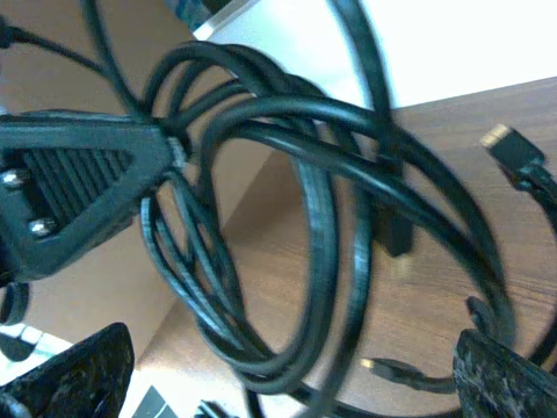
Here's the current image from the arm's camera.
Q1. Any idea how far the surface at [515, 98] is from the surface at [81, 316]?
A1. Somewhere around 1017 millimetres.

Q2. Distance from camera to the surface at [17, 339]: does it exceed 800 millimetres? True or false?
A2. true

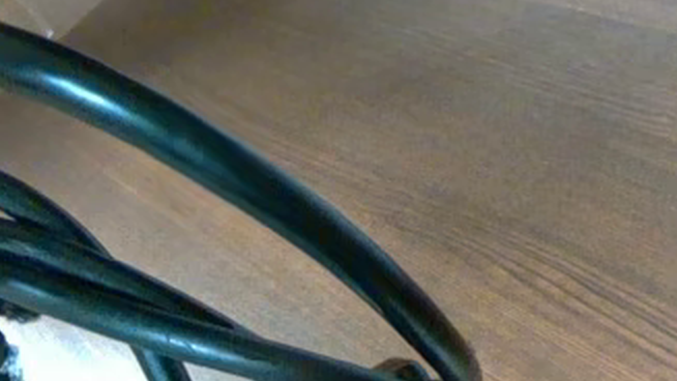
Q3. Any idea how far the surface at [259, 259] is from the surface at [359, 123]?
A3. Somewhere around 162 millimetres.

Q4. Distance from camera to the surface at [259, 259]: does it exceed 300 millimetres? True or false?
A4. true

